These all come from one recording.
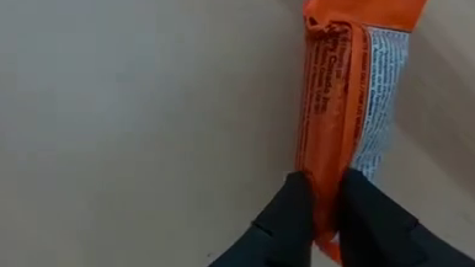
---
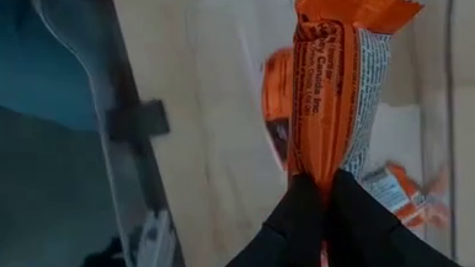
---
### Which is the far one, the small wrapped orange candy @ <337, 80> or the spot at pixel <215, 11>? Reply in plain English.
The spot at pixel <215, 11> is further away.

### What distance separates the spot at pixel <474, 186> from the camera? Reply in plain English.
Roughly 22.4 cm from the viewpoint.

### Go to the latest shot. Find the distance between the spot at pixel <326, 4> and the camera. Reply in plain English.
Estimated at 9.8 cm.

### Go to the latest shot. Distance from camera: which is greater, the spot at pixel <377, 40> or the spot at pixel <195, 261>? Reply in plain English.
That's the spot at pixel <195, 261>.

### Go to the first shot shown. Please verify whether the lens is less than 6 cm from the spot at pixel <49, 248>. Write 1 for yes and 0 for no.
0

